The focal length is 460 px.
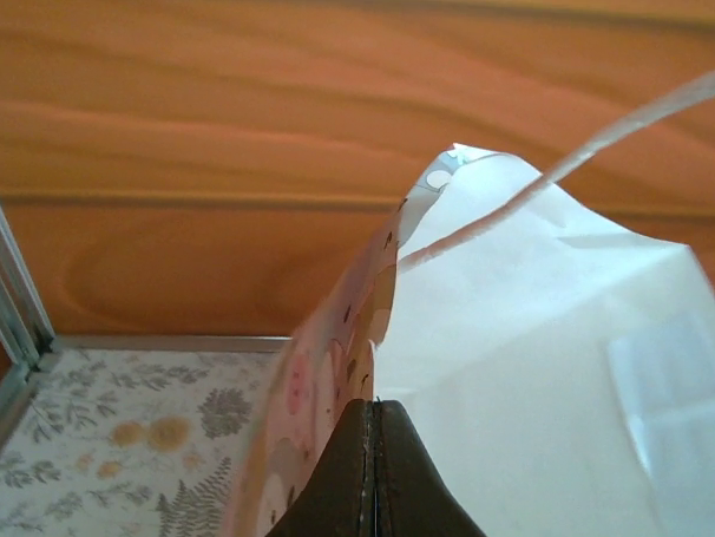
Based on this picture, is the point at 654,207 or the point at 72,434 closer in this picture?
the point at 72,434

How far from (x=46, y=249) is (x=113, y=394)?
0.584ft

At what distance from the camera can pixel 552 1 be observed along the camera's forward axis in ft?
1.29

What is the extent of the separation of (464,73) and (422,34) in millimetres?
55

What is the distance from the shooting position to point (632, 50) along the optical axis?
0.42m

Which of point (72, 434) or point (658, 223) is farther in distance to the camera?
point (658, 223)

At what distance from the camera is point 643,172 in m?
0.51

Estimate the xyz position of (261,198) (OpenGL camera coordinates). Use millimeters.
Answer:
(-103, 75, -494)

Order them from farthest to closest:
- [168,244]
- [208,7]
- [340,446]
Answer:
1. [168,244]
2. [208,7]
3. [340,446]

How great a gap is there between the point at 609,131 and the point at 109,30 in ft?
1.58

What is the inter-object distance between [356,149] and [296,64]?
0.328 feet

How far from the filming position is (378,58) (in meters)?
0.41

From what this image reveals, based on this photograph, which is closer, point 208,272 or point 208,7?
point 208,7

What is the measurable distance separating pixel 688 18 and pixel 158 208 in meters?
0.54

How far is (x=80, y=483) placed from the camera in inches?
16.61

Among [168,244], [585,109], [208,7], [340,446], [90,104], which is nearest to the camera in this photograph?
[340,446]

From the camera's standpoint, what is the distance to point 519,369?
21.5cm

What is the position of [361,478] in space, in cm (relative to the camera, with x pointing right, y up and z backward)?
(0.1, -2.9, -6.4)

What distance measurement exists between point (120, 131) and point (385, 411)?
448 millimetres

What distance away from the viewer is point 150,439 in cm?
46.1

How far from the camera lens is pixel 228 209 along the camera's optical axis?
1.633 ft

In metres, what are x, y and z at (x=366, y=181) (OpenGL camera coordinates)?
(0.009, 0.093, -0.490)

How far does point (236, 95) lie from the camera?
424 millimetres
